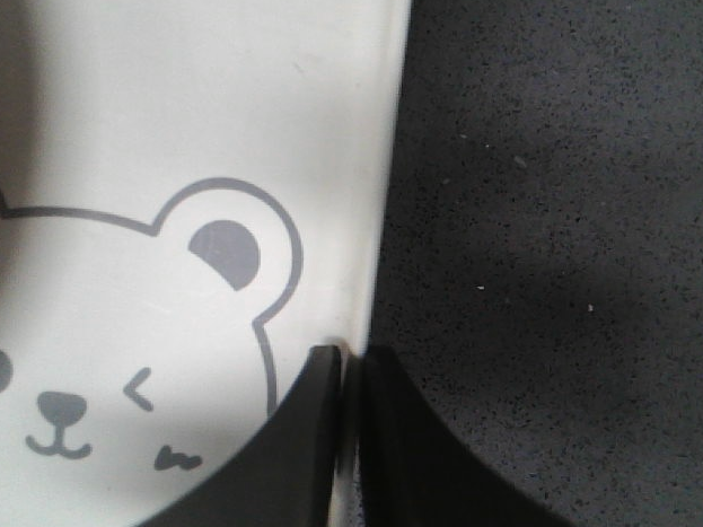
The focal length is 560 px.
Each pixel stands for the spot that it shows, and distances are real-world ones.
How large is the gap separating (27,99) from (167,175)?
1.41 inches

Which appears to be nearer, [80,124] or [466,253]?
[80,124]

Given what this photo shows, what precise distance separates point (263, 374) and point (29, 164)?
2.83 inches

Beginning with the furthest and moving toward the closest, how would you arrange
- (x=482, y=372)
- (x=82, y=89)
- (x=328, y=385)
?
1. (x=482, y=372)
2. (x=82, y=89)
3. (x=328, y=385)

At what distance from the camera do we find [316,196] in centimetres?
13.1

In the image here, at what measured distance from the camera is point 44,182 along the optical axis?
129 millimetres

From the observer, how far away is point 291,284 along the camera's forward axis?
130mm

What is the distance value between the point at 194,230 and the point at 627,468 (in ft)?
0.734

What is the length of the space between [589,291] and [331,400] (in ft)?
0.657

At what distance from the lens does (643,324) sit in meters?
0.257

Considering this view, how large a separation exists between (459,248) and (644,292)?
0.086 m

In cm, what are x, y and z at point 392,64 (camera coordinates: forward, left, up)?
(12.9, -0.9, 4.6)

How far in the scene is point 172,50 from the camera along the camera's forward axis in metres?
0.130

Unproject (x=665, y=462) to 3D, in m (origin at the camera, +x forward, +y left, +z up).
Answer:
(0.252, -0.139, -0.088)

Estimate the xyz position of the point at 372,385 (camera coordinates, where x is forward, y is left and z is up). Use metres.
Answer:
(0.098, -0.004, -0.021)

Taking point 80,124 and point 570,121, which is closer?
point 80,124

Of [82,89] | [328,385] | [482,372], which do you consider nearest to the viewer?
[328,385]

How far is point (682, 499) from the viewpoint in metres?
0.251

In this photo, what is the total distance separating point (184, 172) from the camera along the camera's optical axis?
0.130 meters

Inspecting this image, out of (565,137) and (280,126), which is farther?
(565,137)

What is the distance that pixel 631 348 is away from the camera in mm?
257

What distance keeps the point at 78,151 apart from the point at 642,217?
0.780ft

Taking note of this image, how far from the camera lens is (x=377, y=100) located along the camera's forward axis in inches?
5.08
